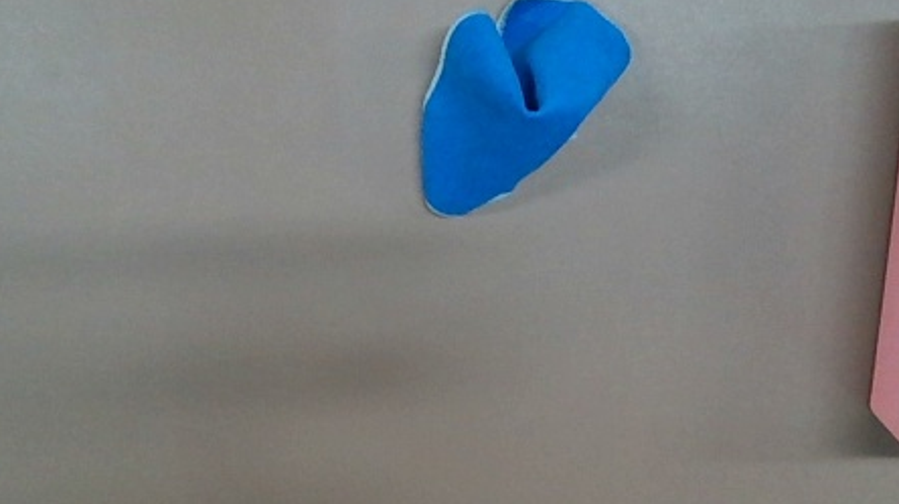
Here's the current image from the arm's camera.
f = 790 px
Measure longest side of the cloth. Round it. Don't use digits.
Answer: eighteen centimetres
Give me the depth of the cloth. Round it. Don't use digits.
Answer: forty-nine centimetres
